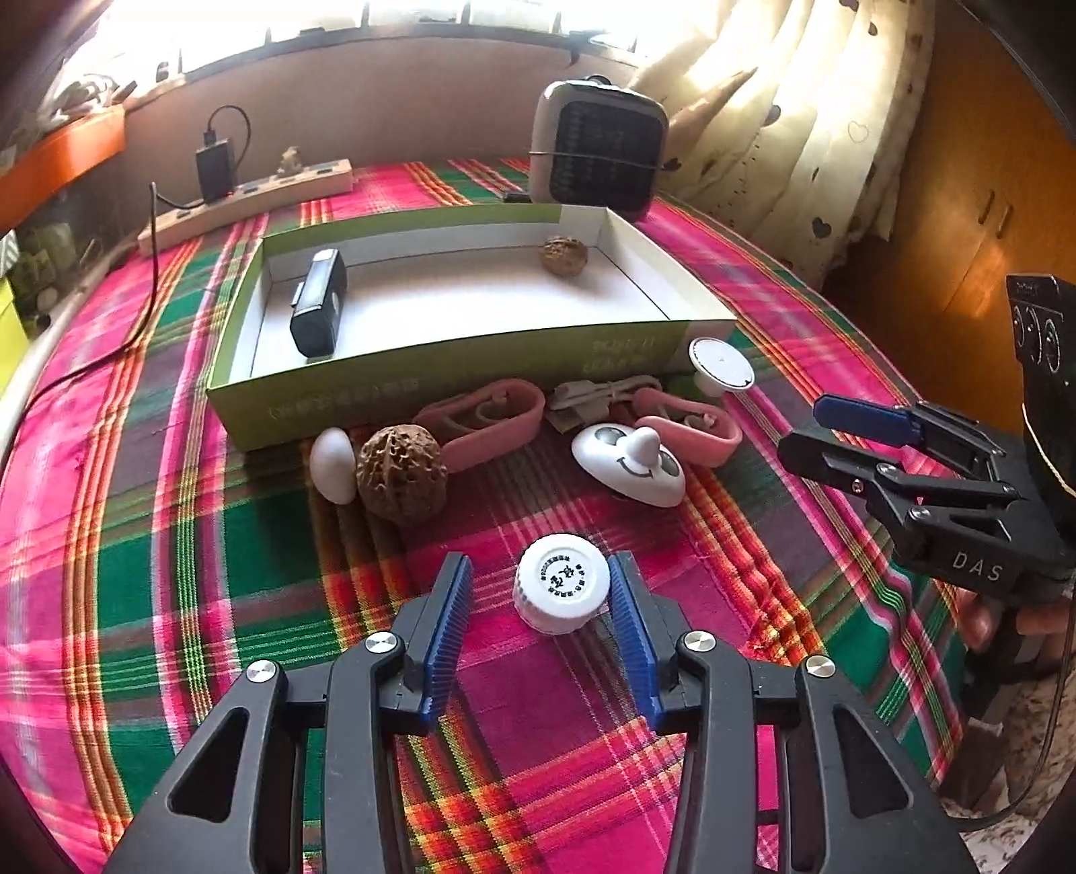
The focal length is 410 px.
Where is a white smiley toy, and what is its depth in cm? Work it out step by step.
Pixel: (629, 464)
Edge pixels: (579, 434), (685, 484)
Size in the image = √((685 − 579)² + (484 − 434)²) = 117 px
Physical size ≈ 4.2 cm
Depth = focal length × physical size ÷ size in the image = 410 × 4.2 ÷ 117 = 14.7 cm
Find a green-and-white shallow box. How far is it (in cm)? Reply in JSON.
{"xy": [431, 387], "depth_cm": 15.0}
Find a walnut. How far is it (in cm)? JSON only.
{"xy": [563, 254], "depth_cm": 23.4}
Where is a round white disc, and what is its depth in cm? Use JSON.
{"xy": [721, 364], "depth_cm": 16.8}
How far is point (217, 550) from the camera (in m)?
0.114
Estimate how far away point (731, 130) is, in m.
0.473
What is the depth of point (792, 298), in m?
0.325
